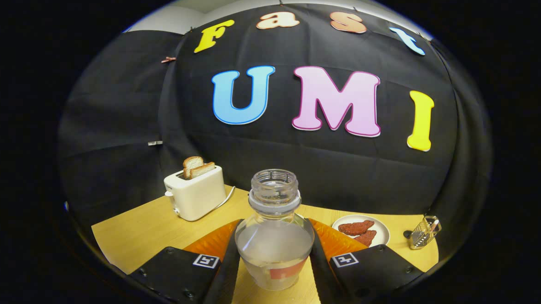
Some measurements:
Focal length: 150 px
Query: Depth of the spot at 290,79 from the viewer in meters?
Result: 0.537 m
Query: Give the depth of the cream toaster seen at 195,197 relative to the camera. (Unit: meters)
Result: 0.417 m
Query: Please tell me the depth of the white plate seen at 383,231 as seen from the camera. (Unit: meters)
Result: 0.305 m
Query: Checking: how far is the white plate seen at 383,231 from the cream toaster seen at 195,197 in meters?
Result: 0.619 m
